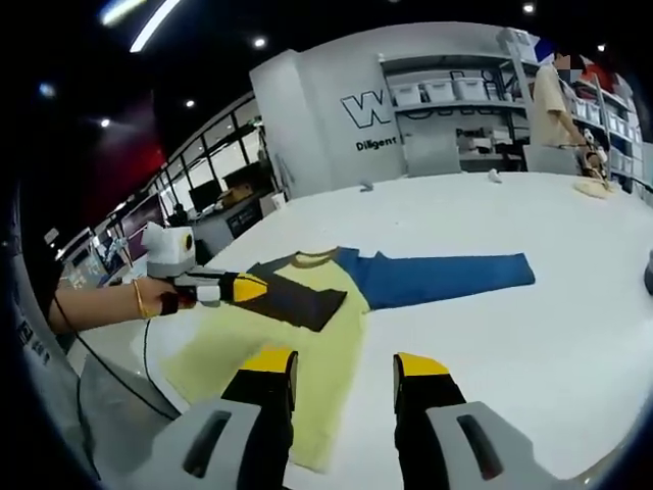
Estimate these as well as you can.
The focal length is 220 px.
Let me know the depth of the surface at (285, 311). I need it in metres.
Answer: I'd say 0.402 metres.
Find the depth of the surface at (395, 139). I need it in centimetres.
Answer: Its depth is about 238.0 centimetres.
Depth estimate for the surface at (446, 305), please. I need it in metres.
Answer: Roughly 0.319 metres from the viewpoint.
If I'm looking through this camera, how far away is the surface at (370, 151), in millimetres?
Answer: Roughly 2534 millimetres.
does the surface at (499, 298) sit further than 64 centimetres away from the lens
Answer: no
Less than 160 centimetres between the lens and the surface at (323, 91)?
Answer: no
